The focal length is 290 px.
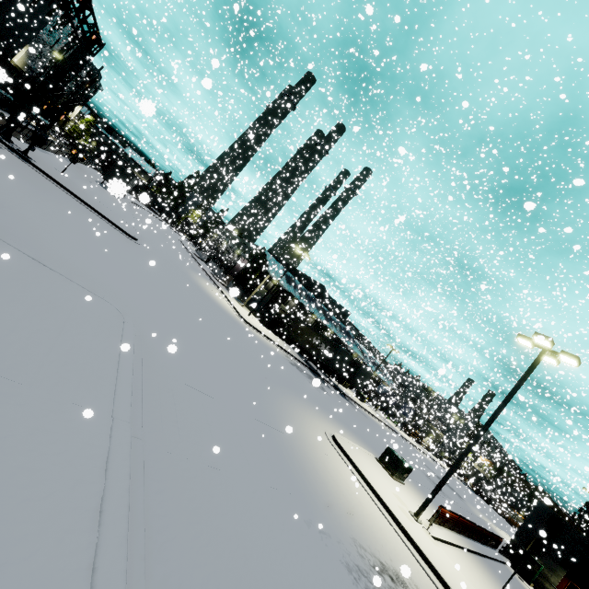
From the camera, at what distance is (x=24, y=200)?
12.3 m

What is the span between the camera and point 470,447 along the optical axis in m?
13.4

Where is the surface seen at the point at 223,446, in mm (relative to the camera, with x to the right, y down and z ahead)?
(-1784, 3810, 7367)

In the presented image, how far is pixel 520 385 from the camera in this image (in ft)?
44.7

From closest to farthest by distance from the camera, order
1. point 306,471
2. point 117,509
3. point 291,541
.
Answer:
point 117,509 < point 291,541 < point 306,471

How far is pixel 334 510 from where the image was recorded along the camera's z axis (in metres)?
8.84

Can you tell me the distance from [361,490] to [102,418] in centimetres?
1103

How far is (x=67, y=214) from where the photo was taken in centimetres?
1530

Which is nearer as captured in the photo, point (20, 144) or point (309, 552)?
point (309, 552)

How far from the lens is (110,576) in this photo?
121 inches

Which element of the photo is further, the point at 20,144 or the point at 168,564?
the point at 20,144

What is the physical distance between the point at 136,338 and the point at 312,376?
81.3ft

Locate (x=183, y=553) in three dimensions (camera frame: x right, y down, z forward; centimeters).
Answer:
(-159, 372, 423)

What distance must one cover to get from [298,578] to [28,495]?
190 inches

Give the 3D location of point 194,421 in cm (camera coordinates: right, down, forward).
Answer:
(-250, 319, 738)

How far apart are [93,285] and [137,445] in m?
6.91

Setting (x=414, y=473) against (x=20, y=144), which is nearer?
(x=20, y=144)

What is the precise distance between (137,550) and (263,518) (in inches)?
123

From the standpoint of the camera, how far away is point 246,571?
4.76 meters

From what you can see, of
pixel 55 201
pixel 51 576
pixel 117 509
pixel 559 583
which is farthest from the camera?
pixel 559 583

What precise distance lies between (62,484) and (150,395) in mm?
3499

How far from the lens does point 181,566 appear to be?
4.06 metres

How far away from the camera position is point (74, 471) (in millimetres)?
3773
